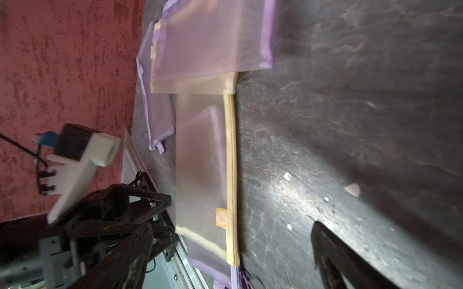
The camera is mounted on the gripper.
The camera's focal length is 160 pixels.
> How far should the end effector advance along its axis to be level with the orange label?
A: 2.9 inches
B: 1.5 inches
A
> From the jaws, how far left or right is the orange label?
0.4 inches to the left
